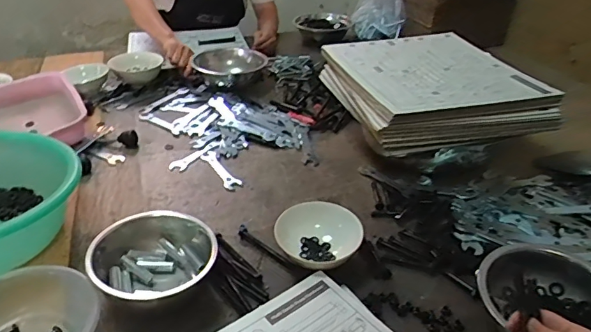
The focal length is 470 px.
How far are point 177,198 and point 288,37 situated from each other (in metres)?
0.988

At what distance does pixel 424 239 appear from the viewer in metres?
0.786

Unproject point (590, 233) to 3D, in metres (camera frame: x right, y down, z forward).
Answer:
(0.506, 0.117, 0.804)

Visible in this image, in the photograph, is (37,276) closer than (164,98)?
Yes

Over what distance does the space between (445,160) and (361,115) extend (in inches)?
7.92

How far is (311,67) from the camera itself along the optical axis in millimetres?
1476

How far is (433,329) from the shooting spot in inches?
25.38

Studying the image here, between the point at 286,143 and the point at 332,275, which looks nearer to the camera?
the point at 332,275

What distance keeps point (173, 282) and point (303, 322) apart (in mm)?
221

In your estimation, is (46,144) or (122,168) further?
(122,168)

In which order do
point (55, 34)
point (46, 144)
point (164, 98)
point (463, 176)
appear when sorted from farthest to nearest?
point (55, 34), point (164, 98), point (463, 176), point (46, 144)

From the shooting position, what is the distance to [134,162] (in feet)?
3.325

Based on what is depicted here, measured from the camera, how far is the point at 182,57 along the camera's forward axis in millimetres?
1346

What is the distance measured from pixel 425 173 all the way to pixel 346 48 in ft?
1.178

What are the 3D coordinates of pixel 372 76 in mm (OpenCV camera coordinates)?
(156, -182, 953)

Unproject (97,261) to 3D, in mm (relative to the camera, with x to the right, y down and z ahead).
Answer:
(-295, 143, 701)

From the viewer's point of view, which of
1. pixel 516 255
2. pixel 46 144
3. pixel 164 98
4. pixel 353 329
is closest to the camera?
pixel 353 329

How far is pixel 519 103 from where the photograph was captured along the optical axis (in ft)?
2.864

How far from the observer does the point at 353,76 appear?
950mm

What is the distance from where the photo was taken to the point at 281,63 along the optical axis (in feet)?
5.002

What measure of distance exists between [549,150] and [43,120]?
120.5 cm

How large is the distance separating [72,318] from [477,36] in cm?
173.7

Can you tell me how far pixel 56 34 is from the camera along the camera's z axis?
248.6 cm
